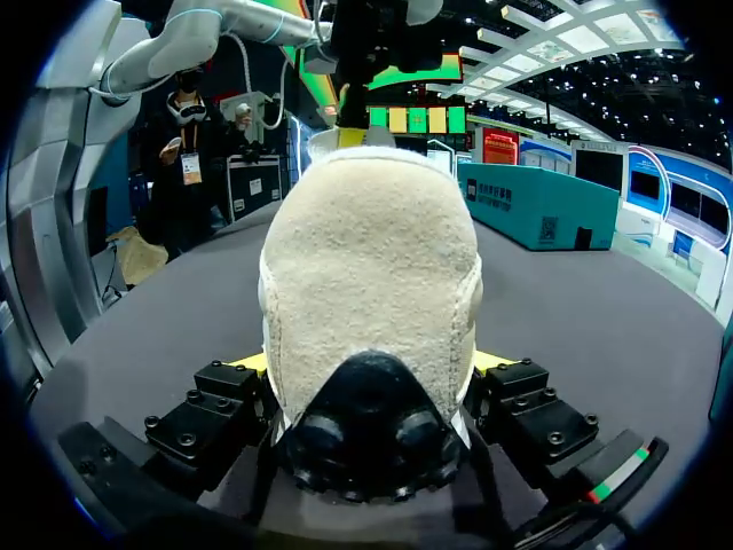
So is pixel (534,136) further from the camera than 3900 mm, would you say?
Yes
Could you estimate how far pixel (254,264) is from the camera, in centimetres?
30.4
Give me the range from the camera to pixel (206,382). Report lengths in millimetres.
62
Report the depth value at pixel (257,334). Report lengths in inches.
6.7
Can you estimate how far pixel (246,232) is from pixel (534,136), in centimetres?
834.9
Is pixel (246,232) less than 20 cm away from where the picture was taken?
No
